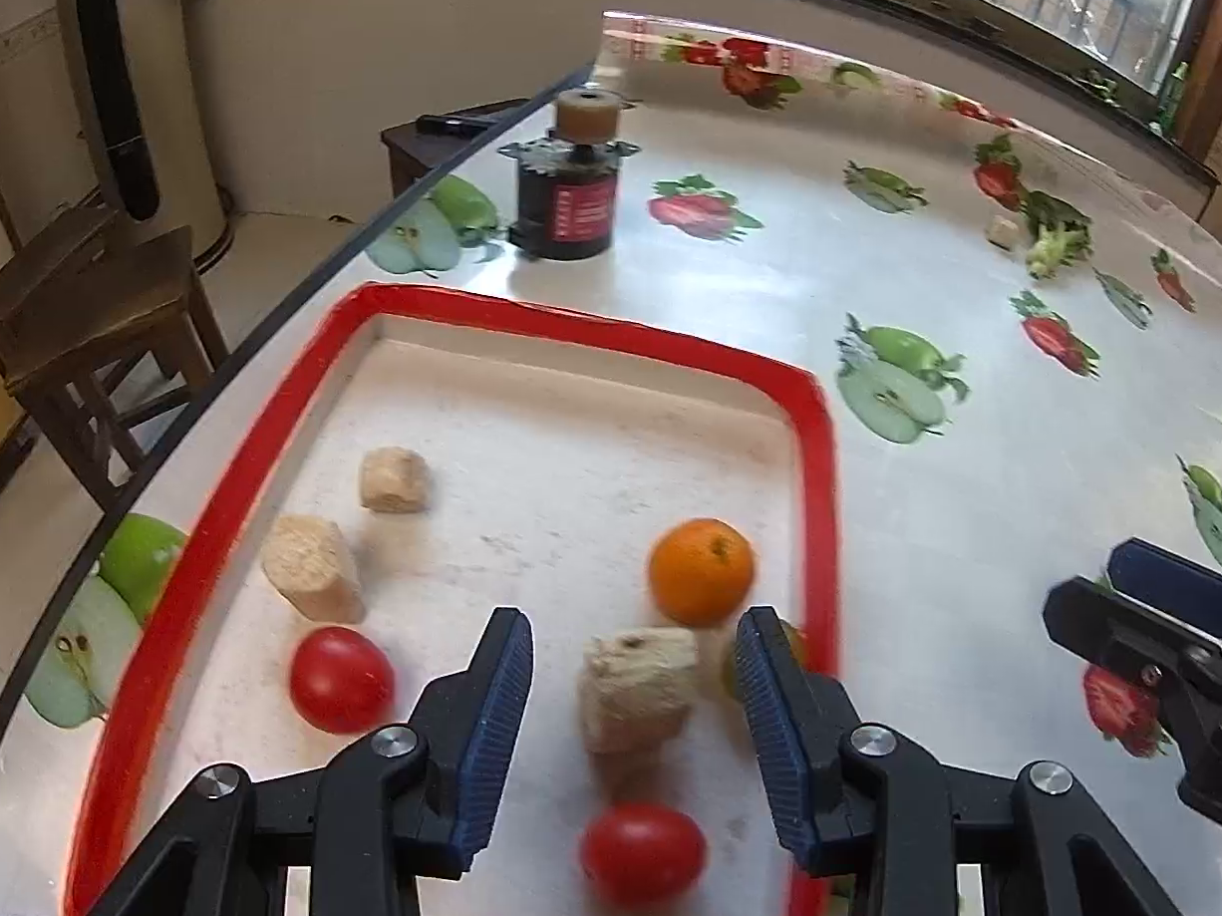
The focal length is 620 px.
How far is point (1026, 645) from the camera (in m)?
0.21
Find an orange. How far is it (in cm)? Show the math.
Pixel: (704, 565)
Endpoints: (664, 613), (735, 530)
Size in the image = sqrt((735 - 664)^2 + (613 - 530)^2) = 109 px
Actual size: about 3.5 cm
Depth = focal length * actual size / size in the image = 620 * 3.5 / 109 = 19.9 cm
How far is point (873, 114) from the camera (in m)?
0.49
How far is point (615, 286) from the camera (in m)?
0.32
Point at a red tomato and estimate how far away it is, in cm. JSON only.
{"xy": [643, 852], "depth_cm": 13.1}
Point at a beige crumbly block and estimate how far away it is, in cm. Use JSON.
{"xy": [638, 682], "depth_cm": 15.5}
